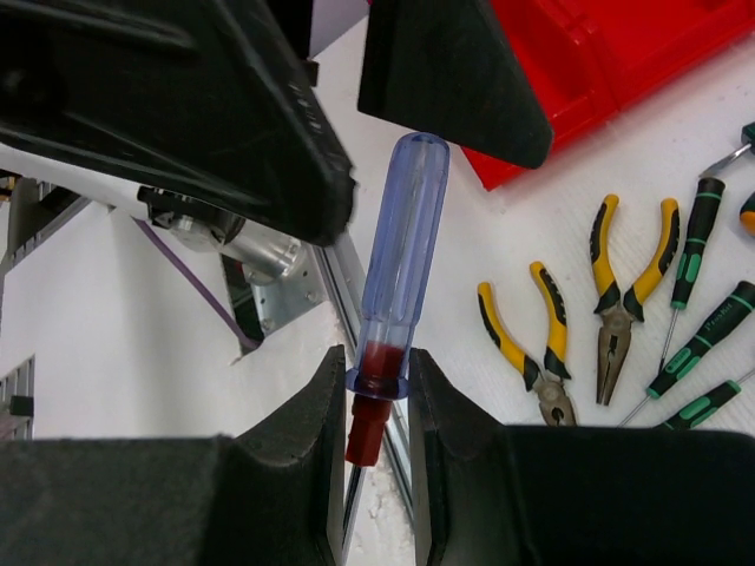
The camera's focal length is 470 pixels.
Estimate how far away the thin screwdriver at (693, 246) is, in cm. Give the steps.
Actual size: about 14.3 cm
Edge pixels: (658, 369), (713, 178)
Size in the image = sqrt((713 - 658)^2 + (369 - 178)^2) = 199 px
Distance = focal length * actual size / size in the image = 470 * 14.3 / 199 = 33.8 cm
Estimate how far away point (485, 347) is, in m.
0.387
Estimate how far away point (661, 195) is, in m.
0.358
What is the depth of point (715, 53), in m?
0.350
